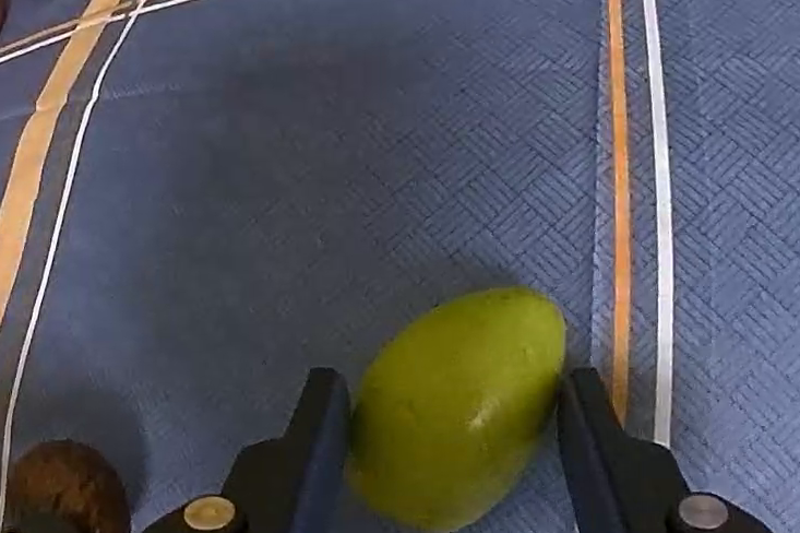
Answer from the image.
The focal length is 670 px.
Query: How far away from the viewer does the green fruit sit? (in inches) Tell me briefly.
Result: Estimated at 4 inches.
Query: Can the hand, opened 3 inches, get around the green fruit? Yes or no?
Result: yes
